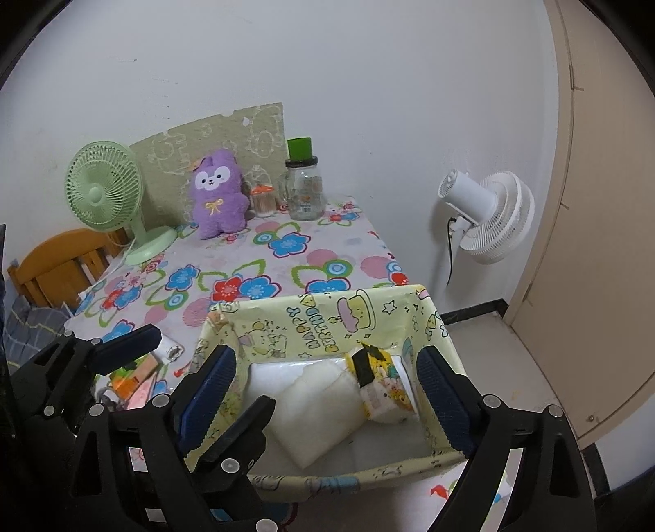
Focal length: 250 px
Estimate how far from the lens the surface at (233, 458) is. 6.9 cm
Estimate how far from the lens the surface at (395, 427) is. 19.7 cm
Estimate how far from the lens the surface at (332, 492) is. 9.7 cm
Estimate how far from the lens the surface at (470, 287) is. 101.6 cm
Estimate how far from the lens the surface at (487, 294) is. 108.1 cm
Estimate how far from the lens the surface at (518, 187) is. 47.2 cm
